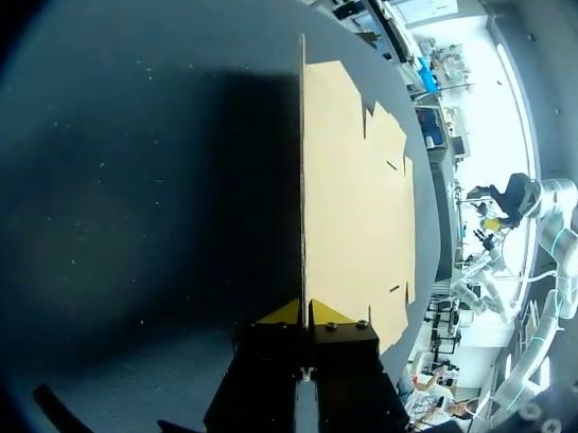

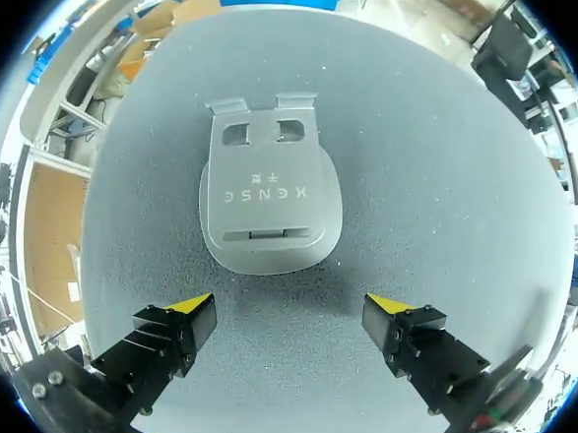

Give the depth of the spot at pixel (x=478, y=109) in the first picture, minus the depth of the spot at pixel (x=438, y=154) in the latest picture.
102.2 inches

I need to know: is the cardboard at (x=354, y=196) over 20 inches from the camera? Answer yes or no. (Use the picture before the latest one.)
no

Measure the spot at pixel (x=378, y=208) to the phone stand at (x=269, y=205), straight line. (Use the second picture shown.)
2.8 inches

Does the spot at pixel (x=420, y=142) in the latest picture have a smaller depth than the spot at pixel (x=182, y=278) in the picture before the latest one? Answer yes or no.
no

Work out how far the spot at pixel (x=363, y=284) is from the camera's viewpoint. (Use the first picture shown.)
9.1 inches

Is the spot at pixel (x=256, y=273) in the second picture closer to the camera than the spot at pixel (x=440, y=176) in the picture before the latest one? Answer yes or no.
yes

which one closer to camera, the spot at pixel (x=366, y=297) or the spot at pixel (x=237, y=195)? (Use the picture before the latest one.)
the spot at pixel (x=237, y=195)

